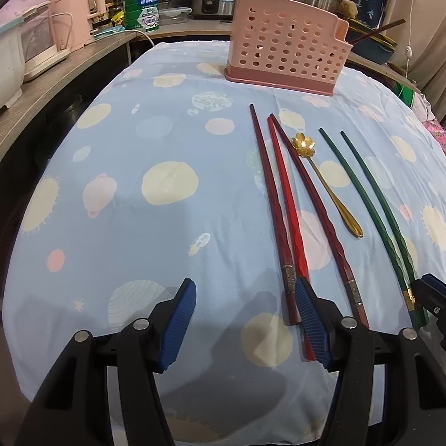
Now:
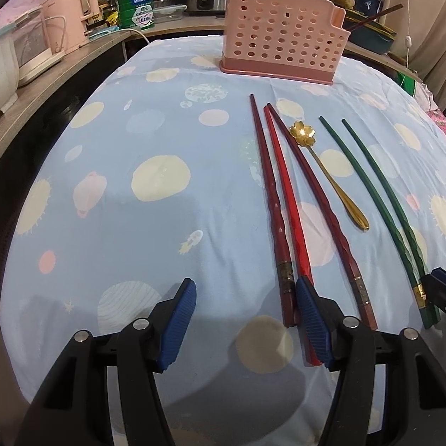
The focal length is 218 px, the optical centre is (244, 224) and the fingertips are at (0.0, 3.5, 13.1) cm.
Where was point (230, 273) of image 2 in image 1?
[235, 274]
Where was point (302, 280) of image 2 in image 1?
[301, 282]
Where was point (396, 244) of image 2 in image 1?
[387, 251]
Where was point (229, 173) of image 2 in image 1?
[234, 181]
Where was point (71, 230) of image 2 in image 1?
[81, 230]
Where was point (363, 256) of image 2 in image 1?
[357, 261]
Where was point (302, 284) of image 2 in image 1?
[301, 286]
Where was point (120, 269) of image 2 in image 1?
[131, 269]
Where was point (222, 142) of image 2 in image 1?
[228, 151]
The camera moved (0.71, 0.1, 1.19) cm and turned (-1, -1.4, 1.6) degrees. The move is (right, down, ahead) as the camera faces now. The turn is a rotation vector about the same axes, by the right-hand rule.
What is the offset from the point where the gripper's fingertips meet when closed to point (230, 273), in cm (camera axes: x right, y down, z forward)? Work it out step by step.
Match in image 1: (235, 274)
Lens distortion: small
With the camera's turn undone = (235, 274) rotated by (1, 1.4, -1.6) degrees = (242, 270)
Parallax in x = 242 - 230 = 12 px
Pixels from centre = 242 - 244 = -2 px
Depth = (focal length * move right - pixels from centre * move ahead) / parallax = (218 * 0.71 - (-2) * 1.19) / 12 = (154.78 - (-2.38)) / 12 = 157.16 / 12 = 13.1 cm
Right of the camera = (x - centre x) * depth / focal length = (230 - 244) * 13.1 / 218 = -0.8 cm
Down from the camera = (y - centre y) * depth / focal length = (273 - 224) * 13.1 / 218 = 2.9 cm
From the fingertips = (right, down, depth) - fingertips = (-0.8, 2.9, 13.1) - (0.0, 3.5, 13.1) = (-0.8, -0.6, 0.0) cm
Would closing now pinch that exact spot? yes
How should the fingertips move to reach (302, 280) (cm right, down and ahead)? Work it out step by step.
Match in image 1: (301, 282)
Lens distortion: small
With the camera's turn undone = (301, 282) rotated by (1, 1.4, -1.6) degrees = (308, 277)
Parallax in x = 308 - 302 = 6 px, too small to triangulate
Depth: about 11.5 cm
Right of the camera: about 3.2 cm
Down from the camera: about 3.1 cm
From the fingertips = (right, down, depth) - fingertips = (3.2, 3.1, 11.5) - (0.0, 3.5, 13.1) = (3.2, -0.4, -1.6) cm
Would closing now pinch that exact spot? maybe
